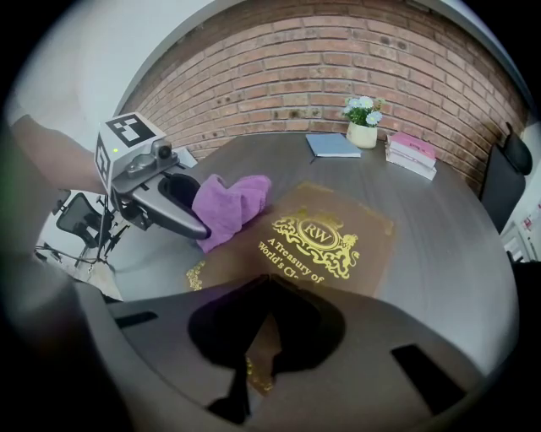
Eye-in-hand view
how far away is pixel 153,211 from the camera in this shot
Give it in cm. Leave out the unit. 11.0
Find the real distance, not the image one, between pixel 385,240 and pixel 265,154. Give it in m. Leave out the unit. 0.401
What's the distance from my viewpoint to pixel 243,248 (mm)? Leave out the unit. 139
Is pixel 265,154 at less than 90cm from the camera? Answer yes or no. Yes.
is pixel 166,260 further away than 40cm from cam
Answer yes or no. No.
